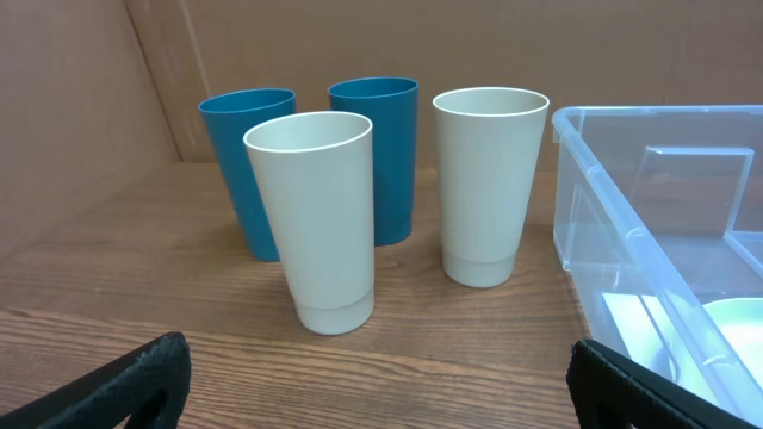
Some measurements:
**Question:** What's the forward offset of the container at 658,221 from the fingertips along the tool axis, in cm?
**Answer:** 29.1cm

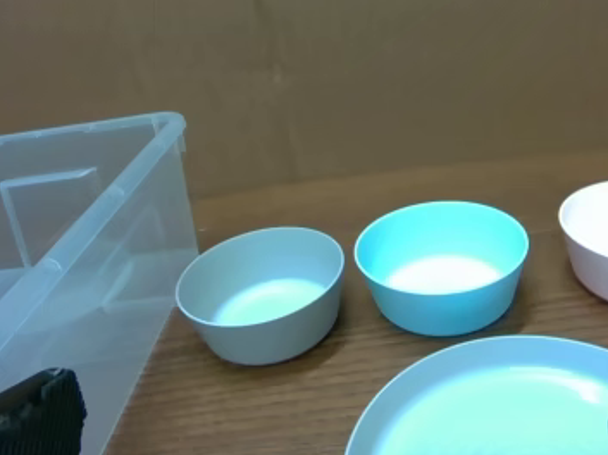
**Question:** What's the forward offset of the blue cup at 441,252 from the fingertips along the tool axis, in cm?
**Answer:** 31.2cm

